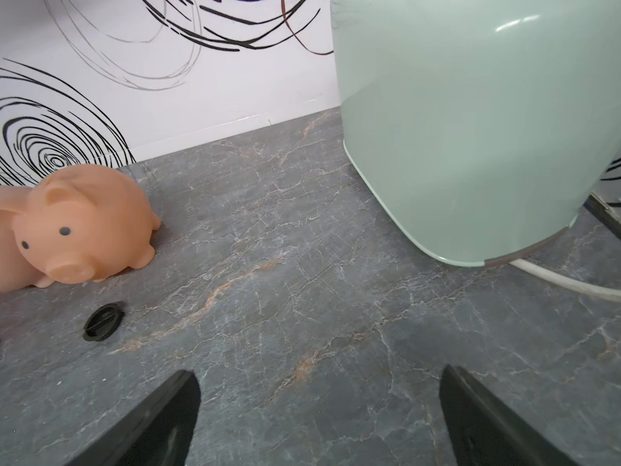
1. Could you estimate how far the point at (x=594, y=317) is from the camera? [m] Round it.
Estimated at 0.17 metres.
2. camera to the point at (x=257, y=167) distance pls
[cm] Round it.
Roughly 37 centimetres from the viewpoint.
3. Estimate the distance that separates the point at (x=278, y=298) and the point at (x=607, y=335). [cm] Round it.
My estimate is 23 centimetres.
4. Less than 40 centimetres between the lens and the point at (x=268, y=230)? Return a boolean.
true
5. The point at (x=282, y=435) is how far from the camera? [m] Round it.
The point at (x=282, y=435) sits about 0.17 metres away.
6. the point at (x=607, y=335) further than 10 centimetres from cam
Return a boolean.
true
